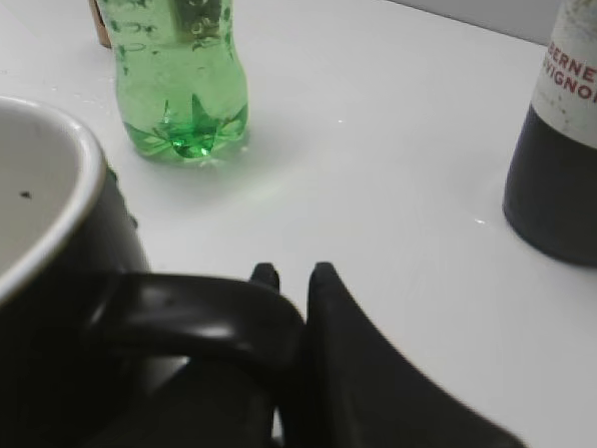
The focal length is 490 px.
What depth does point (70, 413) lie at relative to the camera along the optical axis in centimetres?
8.0

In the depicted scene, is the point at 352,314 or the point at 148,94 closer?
the point at 352,314

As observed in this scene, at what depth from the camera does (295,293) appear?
17.0 cm

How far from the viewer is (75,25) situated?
1.194ft

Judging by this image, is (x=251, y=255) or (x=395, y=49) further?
(x=395, y=49)

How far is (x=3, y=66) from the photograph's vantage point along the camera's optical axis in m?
0.314

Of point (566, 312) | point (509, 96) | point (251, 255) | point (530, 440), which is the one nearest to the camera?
point (530, 440)

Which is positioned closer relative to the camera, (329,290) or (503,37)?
(329,290)

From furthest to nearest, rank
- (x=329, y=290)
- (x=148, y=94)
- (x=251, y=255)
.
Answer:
(x=148, y=94)
(x=251, y=255)
(x=329, y=290)

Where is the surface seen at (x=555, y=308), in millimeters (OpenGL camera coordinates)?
(84, -27, -162)

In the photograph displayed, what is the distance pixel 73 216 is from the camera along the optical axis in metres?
0.075

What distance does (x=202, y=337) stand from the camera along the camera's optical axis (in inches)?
2.84

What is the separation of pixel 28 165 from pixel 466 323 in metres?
0.131

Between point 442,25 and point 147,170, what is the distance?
0.248 metres

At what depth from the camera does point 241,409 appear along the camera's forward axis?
6.6 cm

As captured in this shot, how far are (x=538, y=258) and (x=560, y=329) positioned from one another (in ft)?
0.103

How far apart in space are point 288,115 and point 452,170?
0.298 ft

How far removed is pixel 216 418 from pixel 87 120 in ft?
0.772

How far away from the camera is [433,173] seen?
21.8 cm

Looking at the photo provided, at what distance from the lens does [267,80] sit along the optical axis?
0.293m

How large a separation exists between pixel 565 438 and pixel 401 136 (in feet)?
0.494

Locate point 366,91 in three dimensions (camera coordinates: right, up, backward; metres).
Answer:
(0.039, 0.076, -0.279)

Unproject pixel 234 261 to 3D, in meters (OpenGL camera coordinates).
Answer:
(-0.023, -0.014, -0.182)
